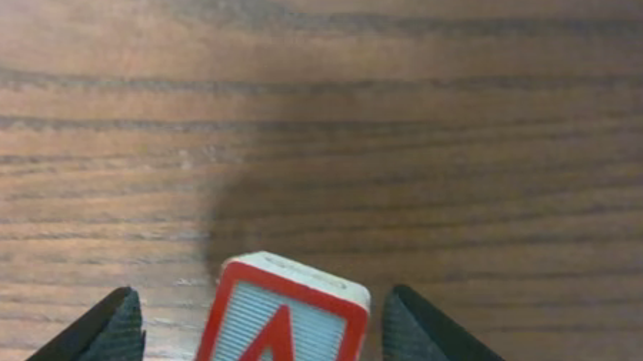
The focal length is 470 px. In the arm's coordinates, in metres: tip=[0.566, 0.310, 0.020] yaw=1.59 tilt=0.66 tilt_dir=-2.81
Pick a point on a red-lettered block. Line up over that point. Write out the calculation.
Red-lettered block: pixel (282, 340)
Going straight down, the gripper lands at: (256, 323)
Offset right in the image ≈ 0.007 m
Offset up in the image ≈ -0.001 m
Image right, in the arm's axes = (cos(yaw), sin(yaw)) = (cos(1.59), sin(1.59)) = (-0.019, 1.000)
Image up, in the arm's axes = (-sin(yaw), cos(yaw)) = (-1.000, -0.019)
Move = offset right × image right + offset up × image up = 0.007 × (-0.019, 1.000) + (-0.001) × (-1.000, -0.019) = (0.001, 0.007) m
Target = tip + move = (0.566, 0.310) + (0.001, 0.007) = (0.567, 0.317) m
Distance to move = √(0.001² + 0.007²) = 0.007 m
Already lined up (within 0.02 m)? 0.007 < 0.02, so yes
